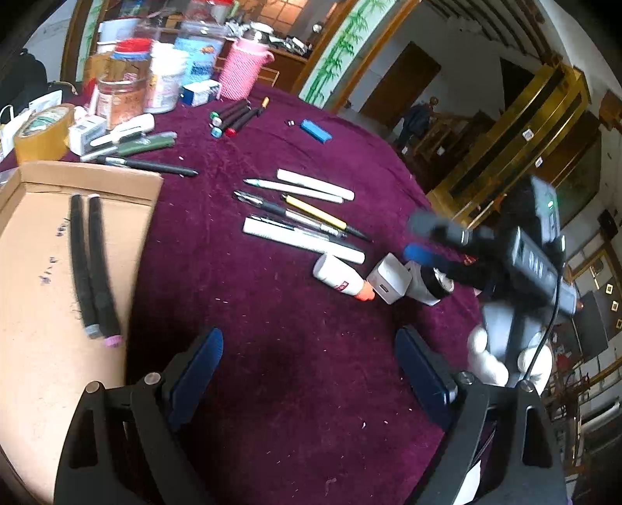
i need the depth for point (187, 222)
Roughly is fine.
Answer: Looks like 21 centimetres.
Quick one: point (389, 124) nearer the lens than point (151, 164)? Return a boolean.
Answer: false
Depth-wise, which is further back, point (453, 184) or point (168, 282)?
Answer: The more distant is point (453, 184).
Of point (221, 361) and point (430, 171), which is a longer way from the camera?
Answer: That's point (430, 171).
